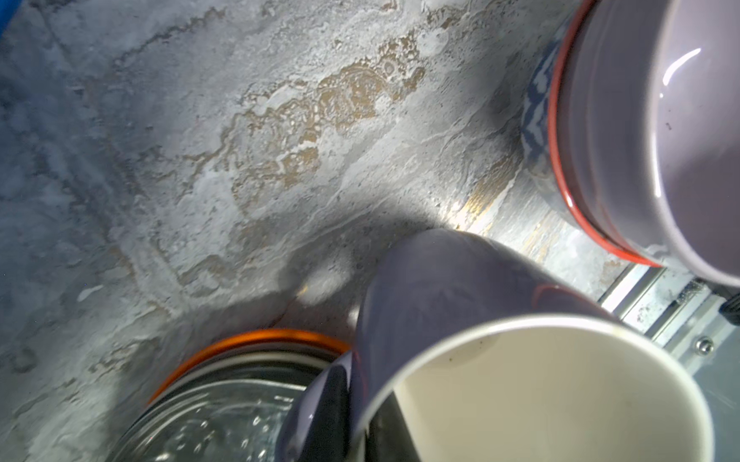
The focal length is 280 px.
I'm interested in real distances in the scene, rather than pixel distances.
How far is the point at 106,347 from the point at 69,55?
13.9 centimetres

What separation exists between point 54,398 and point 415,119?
245 millimetres

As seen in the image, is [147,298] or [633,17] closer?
[633,17]

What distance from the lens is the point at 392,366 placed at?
68 mm

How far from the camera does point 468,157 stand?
0.521 ft

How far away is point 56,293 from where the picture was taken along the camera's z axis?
0.472 feet

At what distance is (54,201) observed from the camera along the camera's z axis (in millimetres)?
136

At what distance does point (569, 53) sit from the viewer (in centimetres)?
9.8

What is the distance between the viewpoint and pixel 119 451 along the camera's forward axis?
0.118 metres

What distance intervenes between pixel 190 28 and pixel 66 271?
0.434 feet

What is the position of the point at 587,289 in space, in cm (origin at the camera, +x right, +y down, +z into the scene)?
(13.7, 3.4, 18.4)

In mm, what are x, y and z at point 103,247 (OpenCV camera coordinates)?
(-138, 8, 143)

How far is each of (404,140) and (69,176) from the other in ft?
0.557

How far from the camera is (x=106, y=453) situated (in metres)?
0.163

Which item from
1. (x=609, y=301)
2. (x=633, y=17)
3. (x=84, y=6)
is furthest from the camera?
(x=609, y=301)

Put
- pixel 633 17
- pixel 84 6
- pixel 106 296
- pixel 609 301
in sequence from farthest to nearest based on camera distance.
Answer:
pixel 609 301 → pixel 106 296 → pixel 84 6 → pixel 633 17

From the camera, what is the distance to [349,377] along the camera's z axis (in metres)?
0.091

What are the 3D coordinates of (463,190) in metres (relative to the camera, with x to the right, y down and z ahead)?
(0.053, -0.022, 0.162)

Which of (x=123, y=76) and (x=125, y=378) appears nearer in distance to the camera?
(x=123, y=76)

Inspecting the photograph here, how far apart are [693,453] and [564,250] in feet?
0.393

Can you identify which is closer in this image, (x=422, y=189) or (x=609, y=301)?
(x=422, y=189)

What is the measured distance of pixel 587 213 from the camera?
107mm

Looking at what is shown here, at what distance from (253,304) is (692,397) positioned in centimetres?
16.5
